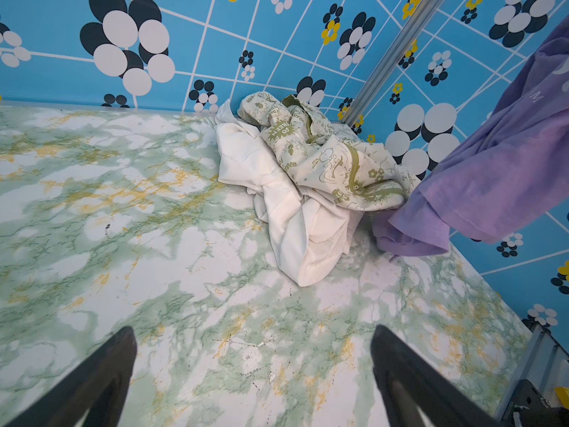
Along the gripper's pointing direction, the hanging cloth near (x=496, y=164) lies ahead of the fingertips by 22.2cm.
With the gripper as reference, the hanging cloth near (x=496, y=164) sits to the right.
